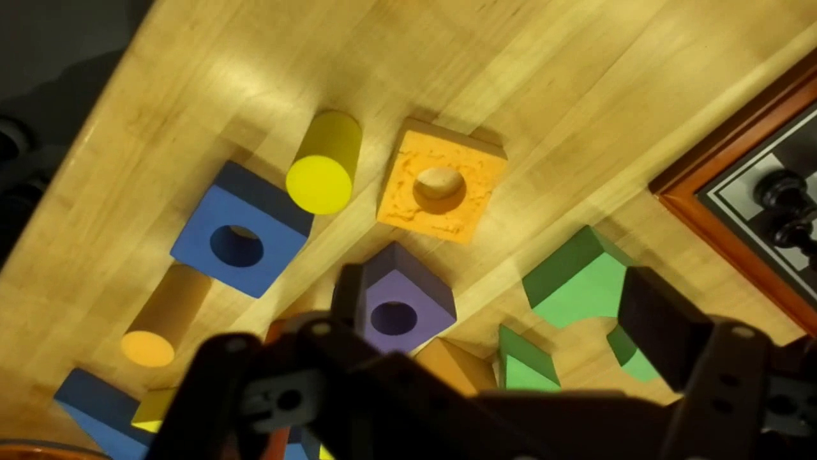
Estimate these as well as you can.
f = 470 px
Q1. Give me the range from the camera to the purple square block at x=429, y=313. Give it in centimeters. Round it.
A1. about 37 centimeters

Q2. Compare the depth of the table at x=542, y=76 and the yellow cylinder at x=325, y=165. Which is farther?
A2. the table

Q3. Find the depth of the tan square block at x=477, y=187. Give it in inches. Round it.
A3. about 13 inches

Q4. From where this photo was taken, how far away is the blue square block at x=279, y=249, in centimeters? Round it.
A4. about 34 centimeters

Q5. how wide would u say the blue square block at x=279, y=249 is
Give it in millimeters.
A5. about 74 millimeters

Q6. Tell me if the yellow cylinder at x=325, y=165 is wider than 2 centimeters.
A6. yes

